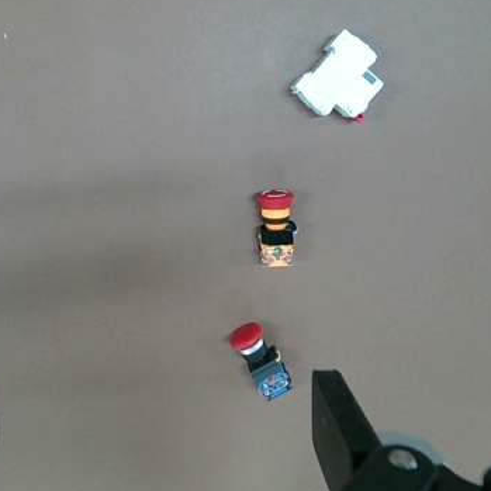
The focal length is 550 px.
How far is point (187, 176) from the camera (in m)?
0.586
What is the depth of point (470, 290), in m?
0.593
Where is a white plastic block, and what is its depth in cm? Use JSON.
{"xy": [342, 86], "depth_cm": 53.7}
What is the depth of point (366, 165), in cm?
57.8
